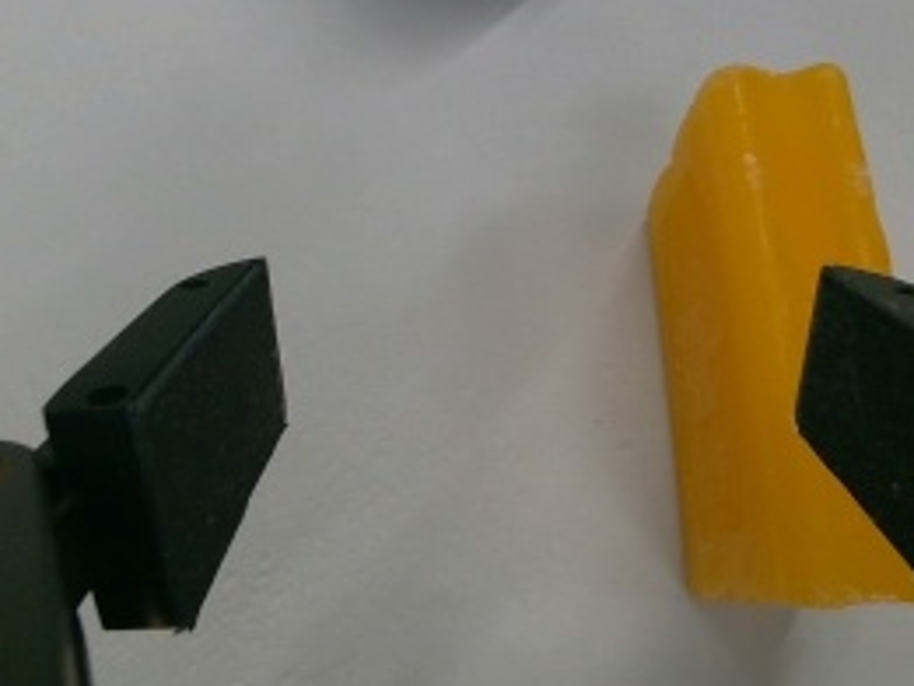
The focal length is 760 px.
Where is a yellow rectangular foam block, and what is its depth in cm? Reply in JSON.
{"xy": [761, 201], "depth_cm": 14.9}
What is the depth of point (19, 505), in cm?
6.6
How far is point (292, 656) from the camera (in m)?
0.179
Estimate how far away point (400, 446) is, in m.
0.197
